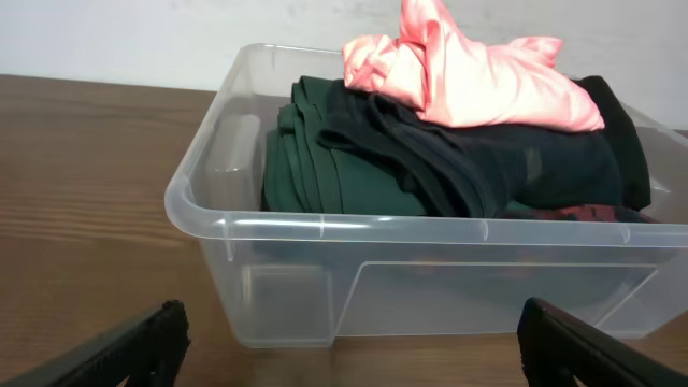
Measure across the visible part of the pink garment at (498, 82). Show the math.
Actual span ≈ 19.1 cm
Edges: (359, 36), (601, 116)
Span in pixels = √((601 − 359)² + (116 − 36)²) = 255 px
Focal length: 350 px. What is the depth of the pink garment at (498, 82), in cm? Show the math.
Depth = focal length × actual span / span in pixels = 350 × 19.1 / 255 = 26.2 cm
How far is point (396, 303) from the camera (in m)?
0.227
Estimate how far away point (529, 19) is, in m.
0.563
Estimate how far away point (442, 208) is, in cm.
19.4
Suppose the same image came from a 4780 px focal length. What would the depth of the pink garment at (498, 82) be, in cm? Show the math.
Depth = focal length × actual span / span in pixels = 4780 × 19.1 / 255 = 358.0 cm
